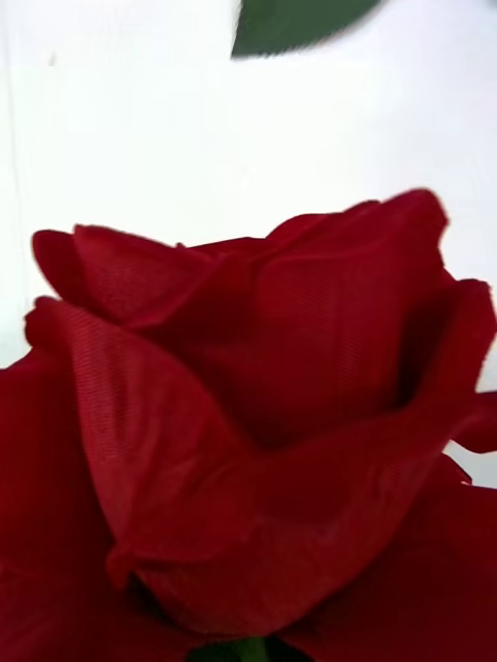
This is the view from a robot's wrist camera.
Tell me the distance from the camera to the spot at pixel (260, 128). (in mm)
164 mm
What depth would a depth sensor at the camera report for the spot at pixel (141, 26)? (in mm)
168 mm
Where along the depth axis is the spot at pixel (467, 213), counting from the camera? (in mm)
150 mm
In this picture, how far from the camera is the spot at pixel (300, 36)? (in mm)
152 mm
Compared with the spot at pixel (195, 234), is the spot at pixel (470, 192) farther from the camera? Answer yes or no.
no
Could you work out the distance between the spot at pixel (141, 26) and the spot at pixel (300, 36)? (in mm)
68 mm
What depth does the camera see the spot at pixel (135, 98) at? (in mm)
175 mm
